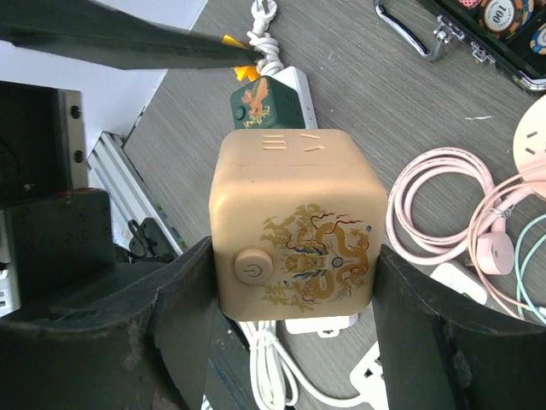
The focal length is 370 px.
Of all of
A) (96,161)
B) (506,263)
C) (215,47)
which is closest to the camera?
(215,47)

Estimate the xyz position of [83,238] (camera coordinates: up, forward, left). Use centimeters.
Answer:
(-1.5, 17.3, 8.5)

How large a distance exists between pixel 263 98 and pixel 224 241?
0.934 ft

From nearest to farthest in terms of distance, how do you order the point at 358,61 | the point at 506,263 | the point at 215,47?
the point at 215,47
the point at 506,263
the point at 358,61

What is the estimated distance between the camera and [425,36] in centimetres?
36.7

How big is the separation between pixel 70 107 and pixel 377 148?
30.1cm

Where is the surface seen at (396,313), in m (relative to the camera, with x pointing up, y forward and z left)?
(-0.032, 0.107, -0.037)

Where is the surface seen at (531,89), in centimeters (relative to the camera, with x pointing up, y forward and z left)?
(9.4, 28.1, -21.1)

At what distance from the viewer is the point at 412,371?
0.300 ft

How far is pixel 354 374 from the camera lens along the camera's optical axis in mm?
364

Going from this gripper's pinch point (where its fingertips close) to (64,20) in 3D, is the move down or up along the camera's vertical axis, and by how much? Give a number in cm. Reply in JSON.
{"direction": "up", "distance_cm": 7.3}

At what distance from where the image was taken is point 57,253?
0.530 feet

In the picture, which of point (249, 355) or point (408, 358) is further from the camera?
point (249, 355)

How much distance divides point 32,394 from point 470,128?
0.38 m

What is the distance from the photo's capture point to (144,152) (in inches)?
24.96

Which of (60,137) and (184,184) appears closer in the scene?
(60,137)

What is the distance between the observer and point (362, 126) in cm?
40.5

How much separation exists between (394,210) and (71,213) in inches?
11.85

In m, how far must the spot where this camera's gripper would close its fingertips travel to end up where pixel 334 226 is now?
0.04

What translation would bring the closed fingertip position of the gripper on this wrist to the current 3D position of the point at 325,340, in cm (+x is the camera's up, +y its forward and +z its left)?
(-13.7, 26.8, -5.1)

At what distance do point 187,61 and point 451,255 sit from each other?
0.28 metres

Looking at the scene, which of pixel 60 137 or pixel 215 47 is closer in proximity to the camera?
pixel 215 47

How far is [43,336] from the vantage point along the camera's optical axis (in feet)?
0.16

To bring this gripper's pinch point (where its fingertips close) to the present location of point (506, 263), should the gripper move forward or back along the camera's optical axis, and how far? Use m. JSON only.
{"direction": "forward", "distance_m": 0.147}

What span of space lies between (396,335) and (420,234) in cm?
26.5

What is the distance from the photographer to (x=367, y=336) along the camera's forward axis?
0.39m

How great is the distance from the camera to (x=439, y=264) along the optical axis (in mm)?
338
